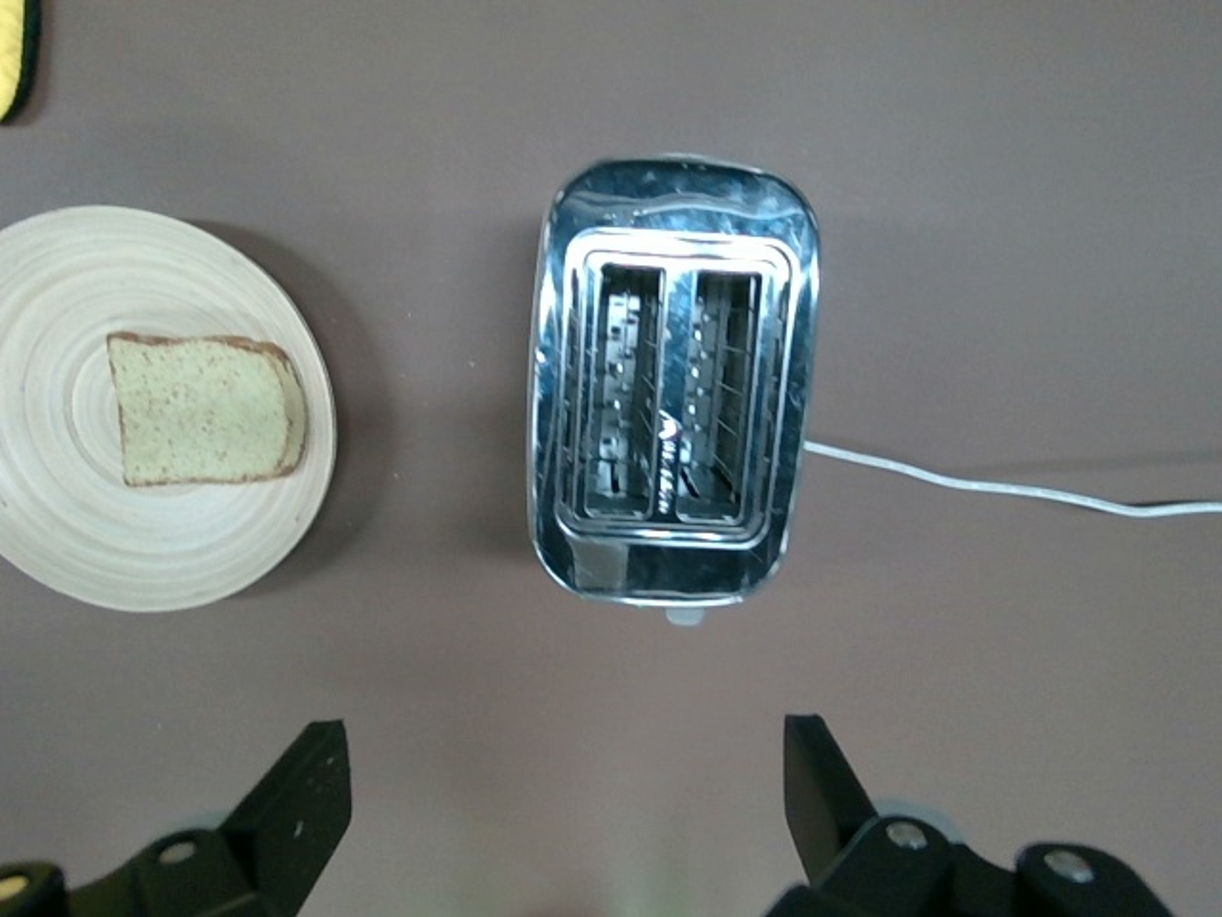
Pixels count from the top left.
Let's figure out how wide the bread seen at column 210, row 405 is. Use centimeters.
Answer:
Around 14.3 centimeters
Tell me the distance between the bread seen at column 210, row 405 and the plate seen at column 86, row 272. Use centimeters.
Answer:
Around 12.9 centimeters
